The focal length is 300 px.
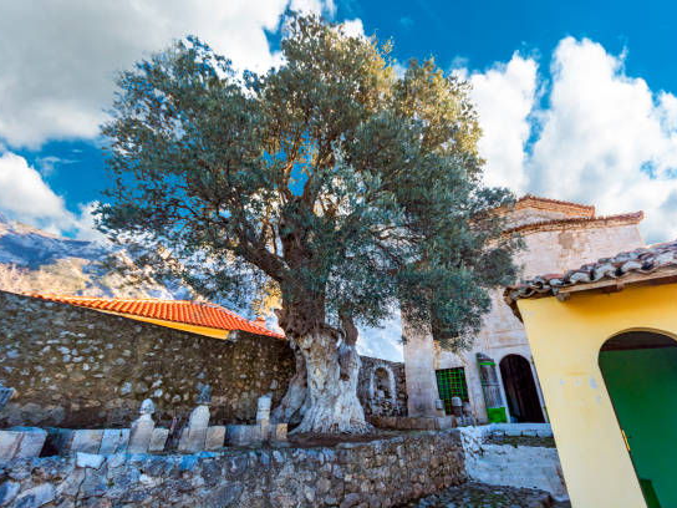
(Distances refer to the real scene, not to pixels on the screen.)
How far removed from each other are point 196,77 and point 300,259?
5.45 meters

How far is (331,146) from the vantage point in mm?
8935

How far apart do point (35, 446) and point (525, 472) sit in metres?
9.73

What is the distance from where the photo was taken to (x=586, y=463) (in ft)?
11.3

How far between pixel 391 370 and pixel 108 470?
13657 mm

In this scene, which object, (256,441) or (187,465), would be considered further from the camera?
(256,441)

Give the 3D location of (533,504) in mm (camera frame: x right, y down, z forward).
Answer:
(3752, 4822, 5663)

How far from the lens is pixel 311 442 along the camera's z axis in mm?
6026

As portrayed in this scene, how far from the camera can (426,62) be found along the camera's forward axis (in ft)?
32.7

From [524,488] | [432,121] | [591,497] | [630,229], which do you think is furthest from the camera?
[630,229]

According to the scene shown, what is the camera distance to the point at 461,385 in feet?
53.7

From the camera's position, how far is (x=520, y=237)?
1025 cm

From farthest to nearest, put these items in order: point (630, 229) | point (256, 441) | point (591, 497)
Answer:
1. point (630, 229)
2. point (256, 441)
3. point (591, 497)

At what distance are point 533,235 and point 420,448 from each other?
1529 centimetres

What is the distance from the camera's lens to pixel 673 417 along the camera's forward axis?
5419mm

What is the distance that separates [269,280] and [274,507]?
6805 millimetres

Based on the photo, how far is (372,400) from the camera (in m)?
13.0

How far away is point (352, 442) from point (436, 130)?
935 cm

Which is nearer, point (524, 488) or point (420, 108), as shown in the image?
point (524, 488)

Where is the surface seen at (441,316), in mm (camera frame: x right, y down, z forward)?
(2648, 1615, 7609)

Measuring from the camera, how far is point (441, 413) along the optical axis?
14.8 metres

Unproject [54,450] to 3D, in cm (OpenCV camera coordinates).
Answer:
(-350, 241, 373)
